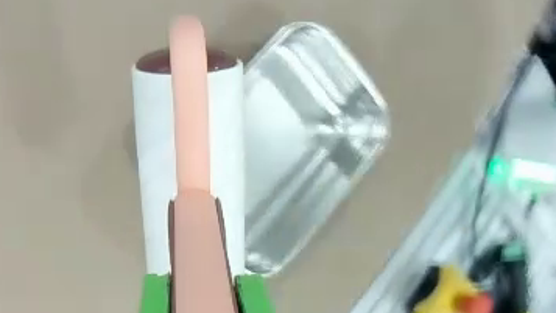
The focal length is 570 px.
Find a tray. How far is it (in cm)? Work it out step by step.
Position in the image: (316, 111)
Endpoints: (316, 24), (316, 229)
Span in pixels = 229 - 24 = 205 px
Actual span ≈ 16.0 cm
Depth = focal length × actual span / span in pixels = 570 × 16.0 / 205 = 44.5 cm
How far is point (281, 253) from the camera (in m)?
0.426
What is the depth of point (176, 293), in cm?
13.6
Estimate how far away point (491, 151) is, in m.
0.773
